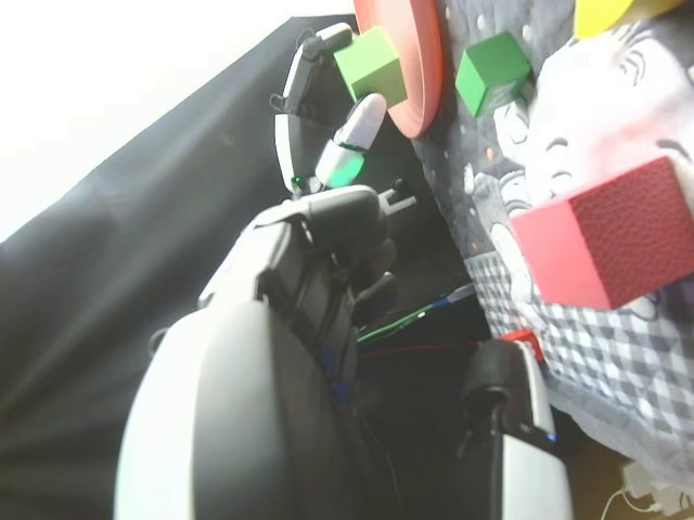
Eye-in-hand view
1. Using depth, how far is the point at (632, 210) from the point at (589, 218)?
About 1.7 cm
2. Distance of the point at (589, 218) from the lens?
About 13.3 cm
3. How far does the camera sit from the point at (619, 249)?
About 13.3 cm
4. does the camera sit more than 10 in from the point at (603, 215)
No
